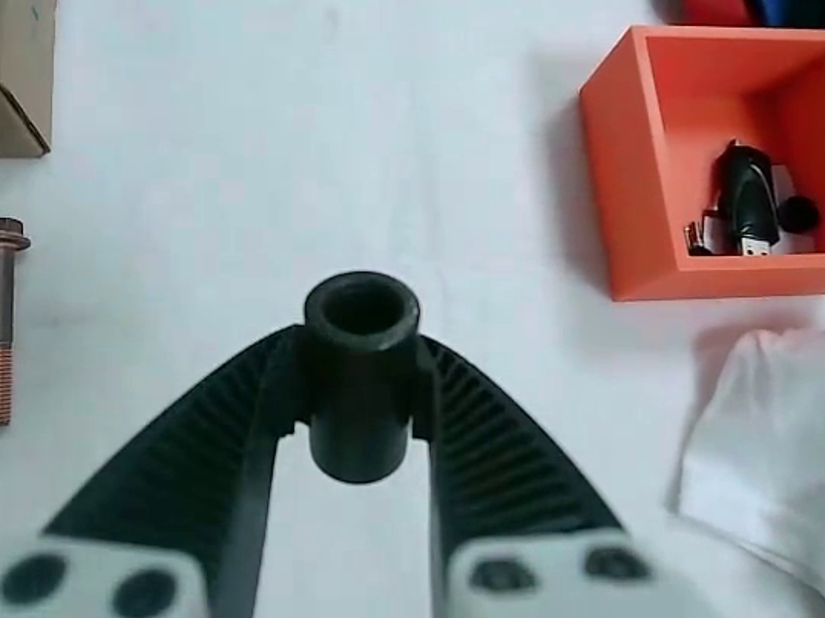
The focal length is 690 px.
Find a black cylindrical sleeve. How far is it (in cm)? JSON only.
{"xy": [362, 414], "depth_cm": 12.7}
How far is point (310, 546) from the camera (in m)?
0.243
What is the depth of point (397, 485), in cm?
25.3
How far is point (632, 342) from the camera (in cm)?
28.0
